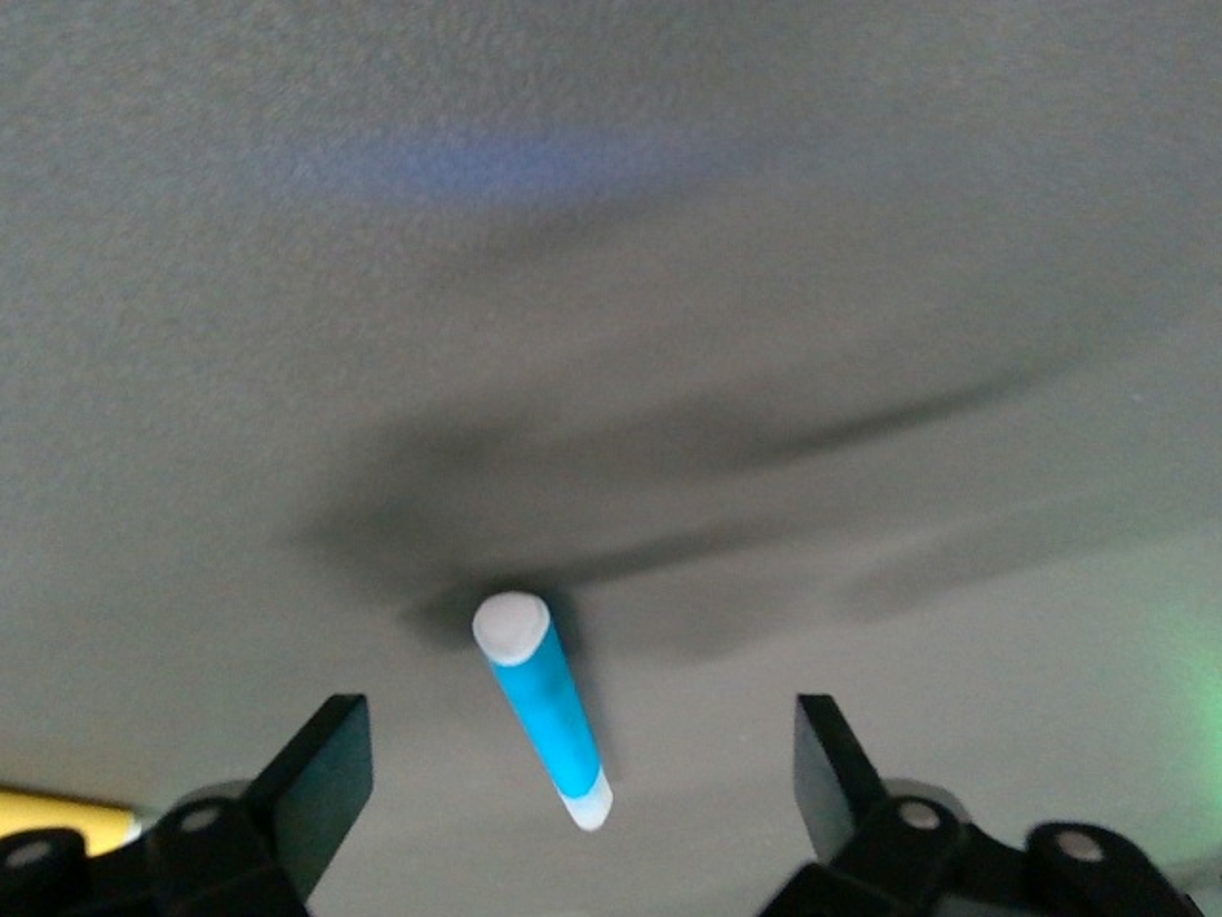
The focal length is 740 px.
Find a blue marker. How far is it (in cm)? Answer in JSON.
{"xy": [516, 631], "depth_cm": 14.3}
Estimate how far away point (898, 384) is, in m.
0.11
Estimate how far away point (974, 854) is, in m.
0.10
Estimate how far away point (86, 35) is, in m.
0.07
